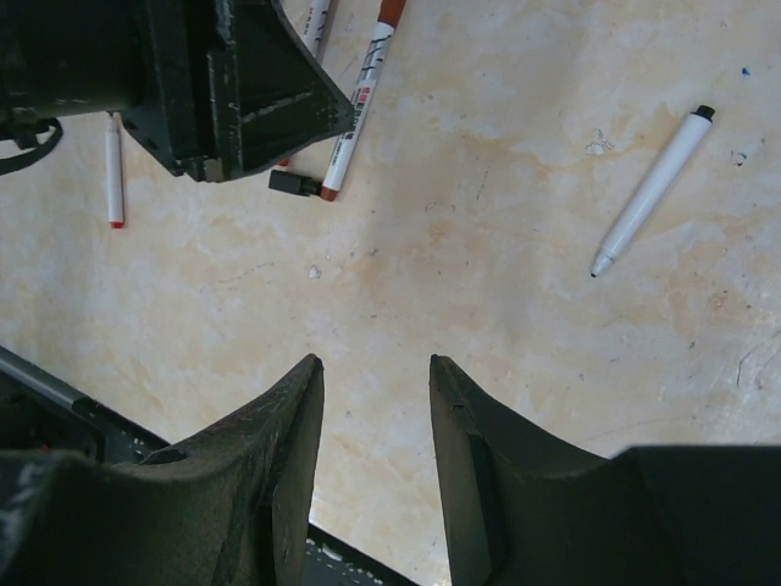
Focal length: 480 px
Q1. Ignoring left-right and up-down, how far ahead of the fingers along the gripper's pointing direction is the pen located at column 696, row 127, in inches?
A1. 4.1 inches.

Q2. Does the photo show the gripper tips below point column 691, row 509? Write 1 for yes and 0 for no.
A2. 0.

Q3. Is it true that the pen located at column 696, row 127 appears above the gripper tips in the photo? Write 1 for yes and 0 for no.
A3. 1.

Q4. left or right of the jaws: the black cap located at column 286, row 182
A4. Left.

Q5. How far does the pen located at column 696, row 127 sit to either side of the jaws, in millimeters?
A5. Right by 134 millimeters.

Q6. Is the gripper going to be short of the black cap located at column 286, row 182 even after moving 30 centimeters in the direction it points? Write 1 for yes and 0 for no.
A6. 0

